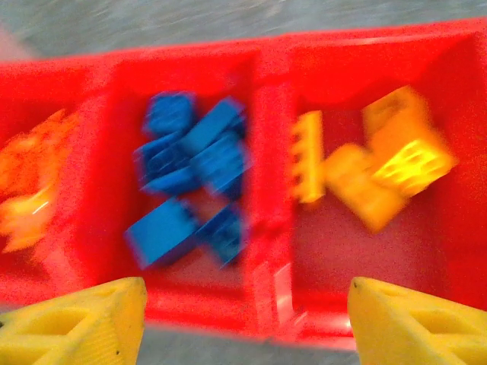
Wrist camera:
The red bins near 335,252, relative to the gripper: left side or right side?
right
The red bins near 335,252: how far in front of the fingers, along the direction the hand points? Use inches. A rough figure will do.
4
